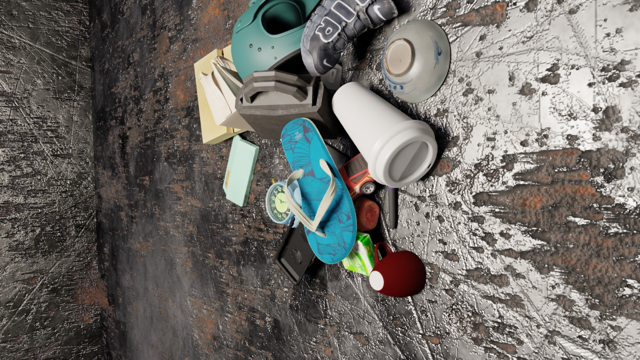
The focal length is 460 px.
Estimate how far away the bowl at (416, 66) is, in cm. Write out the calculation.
Edge pixels: (415, 20), (415, 103)
Real size parallel to the image plane ≈ 15.1 cm
Size in pixels = 103 − 20 = 83 px
Depth = focal length × real size ÷ size in pixels = 460 × 15.1 ÷ 83 = 83.7 cm
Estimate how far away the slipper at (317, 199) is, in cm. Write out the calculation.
Edge pixels: (284, 126), (346, 256)
Real size parallel to the image plane ≈ 27.9 cm
Size in pixels = √((346 − 284)² + (256 − 126)²) = 144 px
Depth = focal length × real size ÷ size in pixels = 460 × 27.9 ÷ 144 = 89.1 cm
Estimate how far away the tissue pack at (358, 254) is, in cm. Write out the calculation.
Edge pixels: (358, 232), (358, 273)
Real size parallel to the image plane ≈ 8.4 cm
Size in pixels = 273 − 232 = 41 px
Depth = focal length × real size ÷ size in pixels = 460 × 8.4 ÷ 41 = 94.2 cm
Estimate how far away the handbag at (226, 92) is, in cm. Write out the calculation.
Edge pixels: (216, 56), (241, 129)
Real size parallel to the image plane ≈ 19.0 cm
Size in pixels = √((241 − 216)² + (129 − 56)²) = 77 px
Depth = focal length × real size ÷ size in pixels = 460 × 19.0 ÷ 77 = 113.5 cm
